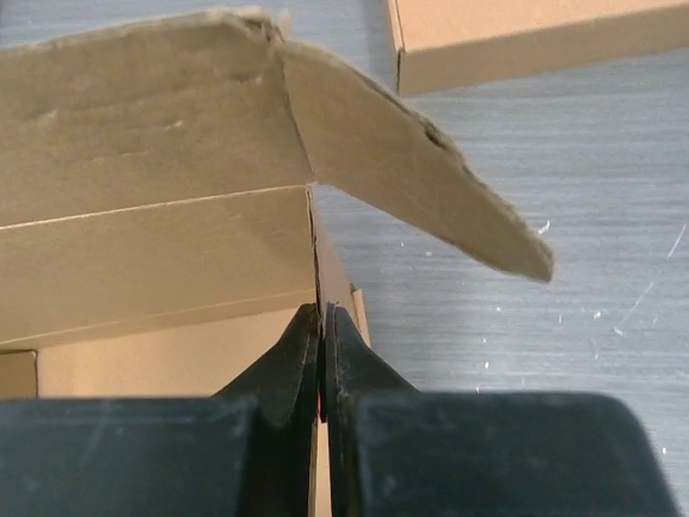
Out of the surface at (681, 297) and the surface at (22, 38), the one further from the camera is the surface at (22, 38).
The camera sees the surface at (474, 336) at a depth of 346mm.
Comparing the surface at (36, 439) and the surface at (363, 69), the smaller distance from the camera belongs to the surface at (36, 439).
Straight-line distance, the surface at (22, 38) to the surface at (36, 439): 552mm.
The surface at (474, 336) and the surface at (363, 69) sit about 239mm from each other.
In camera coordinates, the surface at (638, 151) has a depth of 364mm.
